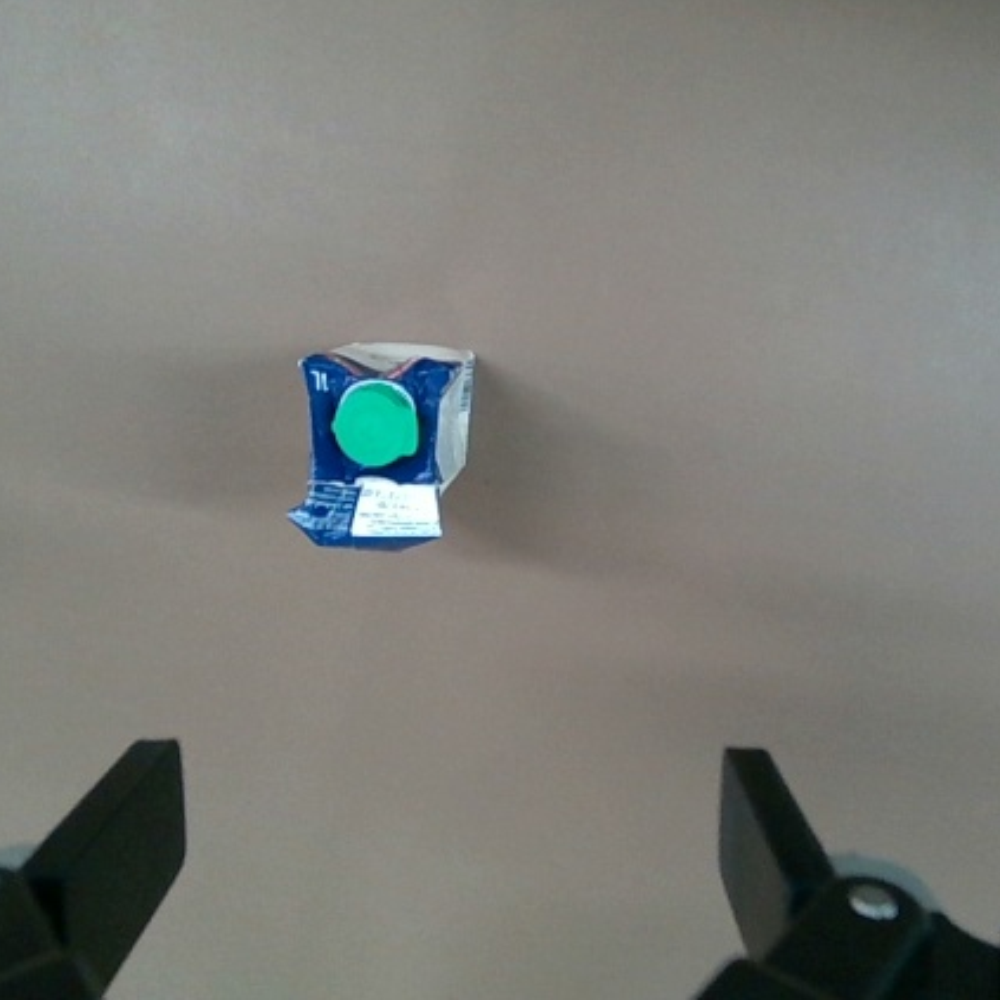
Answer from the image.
### whats the distance to the milk seen at (379, 447) from the gripper fingers
1: 206 mm 2: 892 mm 3: 429 mm
1

